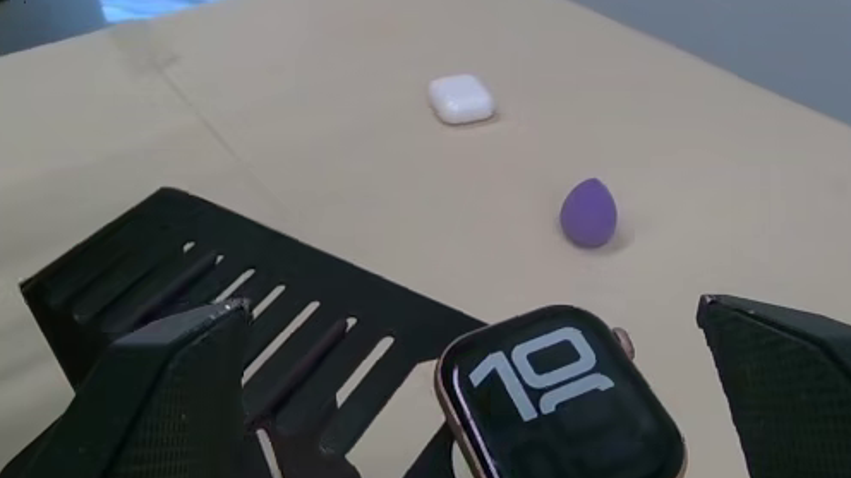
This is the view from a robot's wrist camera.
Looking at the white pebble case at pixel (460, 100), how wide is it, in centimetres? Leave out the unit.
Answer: 5.2
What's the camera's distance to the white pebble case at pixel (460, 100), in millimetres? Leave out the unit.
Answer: 530
